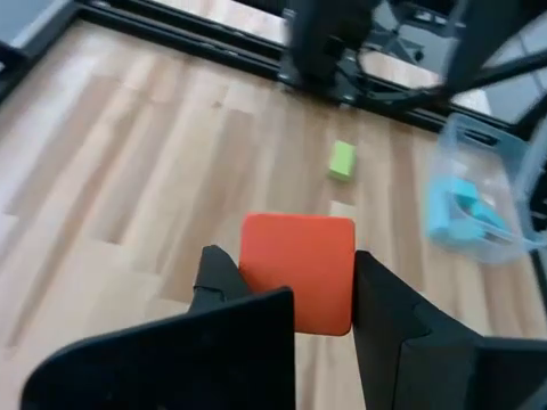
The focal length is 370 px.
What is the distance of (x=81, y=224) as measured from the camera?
1.315 feet

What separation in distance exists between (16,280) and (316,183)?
1.129ft

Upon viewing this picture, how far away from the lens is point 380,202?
0.51 metres

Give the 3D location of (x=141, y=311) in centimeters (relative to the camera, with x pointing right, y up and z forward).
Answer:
(-12.6, -10.3, 36.6)

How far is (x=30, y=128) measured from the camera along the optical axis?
45.1cm

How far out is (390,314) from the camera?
2.67 inches

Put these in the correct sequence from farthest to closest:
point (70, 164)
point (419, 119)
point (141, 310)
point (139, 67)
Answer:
point (419, 119)
point (139, 67)
point (70, 164)
point (141, 310)

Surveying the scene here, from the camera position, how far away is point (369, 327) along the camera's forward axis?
0.266 feet

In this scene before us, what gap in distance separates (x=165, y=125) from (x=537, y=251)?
57.5 cm

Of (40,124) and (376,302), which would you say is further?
(40,124)

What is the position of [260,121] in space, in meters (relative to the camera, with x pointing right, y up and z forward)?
(-0.018, 0.122, 0.545)

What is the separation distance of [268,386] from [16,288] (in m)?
0.38

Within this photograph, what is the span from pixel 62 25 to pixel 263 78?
0.29 meters

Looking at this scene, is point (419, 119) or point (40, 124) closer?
point (40, 124)

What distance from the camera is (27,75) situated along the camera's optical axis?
19.31 inches

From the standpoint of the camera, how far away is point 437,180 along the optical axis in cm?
52.8

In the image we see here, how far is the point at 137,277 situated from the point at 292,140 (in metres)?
0.28

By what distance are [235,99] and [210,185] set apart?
16.4 centimetres

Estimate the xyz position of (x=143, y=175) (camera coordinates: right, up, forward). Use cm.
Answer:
(-15.3, 3.4, 45.0)

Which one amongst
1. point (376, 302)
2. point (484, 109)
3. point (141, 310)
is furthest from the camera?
point (484, 109)

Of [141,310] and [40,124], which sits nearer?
[141,310]

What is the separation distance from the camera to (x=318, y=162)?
0.53 metres

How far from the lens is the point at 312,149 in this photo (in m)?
0.54
